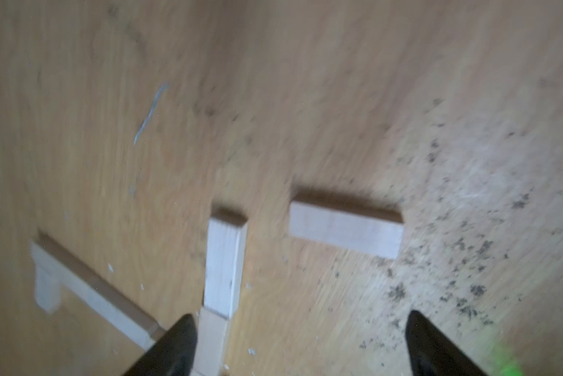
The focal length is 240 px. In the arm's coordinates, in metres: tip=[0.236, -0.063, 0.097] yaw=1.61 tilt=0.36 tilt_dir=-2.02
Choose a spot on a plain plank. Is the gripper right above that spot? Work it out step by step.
Plain plank: at (212, 330)
Where the gripper would land: (330, 235)
Gap right in the image ≈ -0.109 m
Gap up in the image ≈ -0.115 m
Image right, in the arm's axes = (cos(yaw), sin(yaw)) = (cos(1.61), sin(1.61)) = (-0.039, 0.999)
Image up, in the arm's axes = (-sin(yaw), cos(yaw)) = (-0.999, -0.039)
Move = gap right * image right + gap up * image up = -0.109 * (-0.039, 0.999) + (-0.115) * (-0.999, -0.039) = (0.119, -0.104) m
Goal = tip + move = (0.236, -0.063) + (0.119, -0.104) = (0.355, -0.167) m
Length of the move = sqrt(0.119^2 + (-0.104)^2) = 0.158 m
Lined up (within 0.02 m)? 0.158 >= 0.02, so no
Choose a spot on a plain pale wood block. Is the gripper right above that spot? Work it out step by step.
Plain pale wood block: at (367, 235)
Where the gripper would land: (330, 235)
Gap right in the image ≈ 0.024 m
Gap up in the image ≈ 0.004 m
Image right, in the arm's axes = (cos(yaw), sin(yaw)) = (cos(1.61), sin(1.61)) = (-0.039, 0.999)
Image up, in the arm's axes = (-sin(yaw), cos(yaw)) = (-0.999, -0.039)
Move = gap right * image right + gap up * image up = 0.024 * (-0.039, 0.999) + 0.004 * (-0.999, -0.039) = (-0.005, 0.024) m
Goal = tip + move = (0.236, -0.063) + (-0.005, 0.024) = (0.231, -0.039) m
Length of the move = sqrt((-0.005)^2 + 0.024^2) = 0.025 m
Lined up (within 0.02 m)? 0.025 >= 0.02, so no
